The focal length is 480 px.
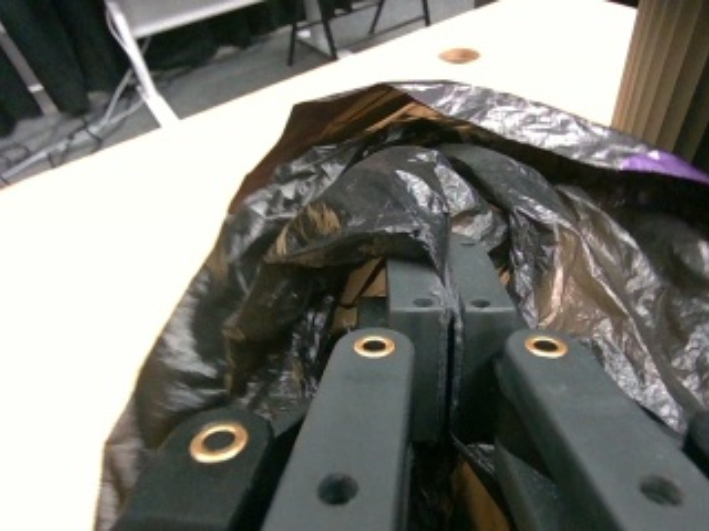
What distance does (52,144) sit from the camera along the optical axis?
1.79m

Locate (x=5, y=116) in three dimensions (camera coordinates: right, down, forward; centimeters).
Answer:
(-129.6, -55.8, 188.9)

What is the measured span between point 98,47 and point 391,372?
2.23 metres

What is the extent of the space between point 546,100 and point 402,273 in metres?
0.43

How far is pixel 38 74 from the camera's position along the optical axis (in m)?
1.84

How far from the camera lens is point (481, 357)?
0.266 ft

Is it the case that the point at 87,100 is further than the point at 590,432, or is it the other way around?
the point at 87,100

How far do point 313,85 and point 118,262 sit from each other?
0.28m

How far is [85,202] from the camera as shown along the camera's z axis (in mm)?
413

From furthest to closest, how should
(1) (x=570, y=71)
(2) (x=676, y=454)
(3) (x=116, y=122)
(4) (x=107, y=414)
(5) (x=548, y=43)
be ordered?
(3) (x=116, y=122) → (5) (x=548, y=43) → (1) (x=570, y=71) → (4) (x=107, y=414) → (2) (x=676, y=454)

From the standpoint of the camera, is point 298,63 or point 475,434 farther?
point 298,63

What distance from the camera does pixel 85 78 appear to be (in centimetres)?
195.8

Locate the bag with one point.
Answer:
(612, 253)

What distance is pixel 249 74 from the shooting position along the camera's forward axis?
2.03m

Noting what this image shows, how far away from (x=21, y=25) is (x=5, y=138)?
1.335 feet

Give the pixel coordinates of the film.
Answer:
[395, 200]

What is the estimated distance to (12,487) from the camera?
0.25 metres

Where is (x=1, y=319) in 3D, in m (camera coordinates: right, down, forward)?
(-0.231, 0.036, 0.332)

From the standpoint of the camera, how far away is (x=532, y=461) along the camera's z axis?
0.218 ft
